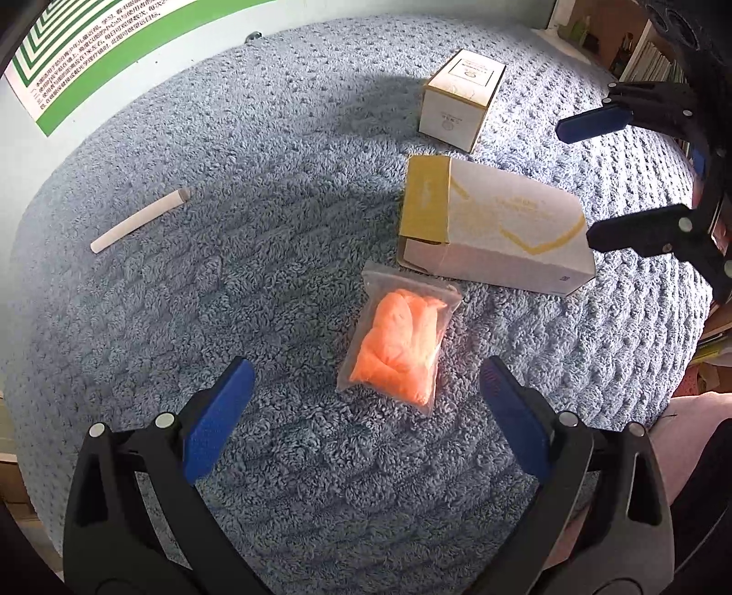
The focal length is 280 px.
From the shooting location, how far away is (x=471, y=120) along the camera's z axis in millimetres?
158

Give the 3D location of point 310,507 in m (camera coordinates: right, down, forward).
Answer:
(-0.030, 0.115, 0.111)

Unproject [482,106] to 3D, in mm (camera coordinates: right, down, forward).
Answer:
(75, -117, 145)

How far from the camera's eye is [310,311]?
147 mm

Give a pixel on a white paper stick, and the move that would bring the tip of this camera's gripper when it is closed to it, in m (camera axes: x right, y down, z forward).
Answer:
[139,221], offset (-0.184, -0.087, 0.036)

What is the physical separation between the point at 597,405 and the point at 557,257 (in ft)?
0.339

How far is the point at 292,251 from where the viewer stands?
160 millimetres

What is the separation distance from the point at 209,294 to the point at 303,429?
0.094 m

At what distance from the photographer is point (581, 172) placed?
7.41 inches

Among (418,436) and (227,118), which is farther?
(227,118)

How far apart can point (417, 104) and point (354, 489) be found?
0.284 metres

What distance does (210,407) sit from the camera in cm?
7.2

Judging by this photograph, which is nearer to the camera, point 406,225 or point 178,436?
point 178,436

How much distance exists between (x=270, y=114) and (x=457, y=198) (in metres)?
0.186

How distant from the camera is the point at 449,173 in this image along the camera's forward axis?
0.138m

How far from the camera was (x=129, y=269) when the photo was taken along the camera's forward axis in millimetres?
155

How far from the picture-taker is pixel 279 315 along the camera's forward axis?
14.6cm

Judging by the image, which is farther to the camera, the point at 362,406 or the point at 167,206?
the point at 167,206
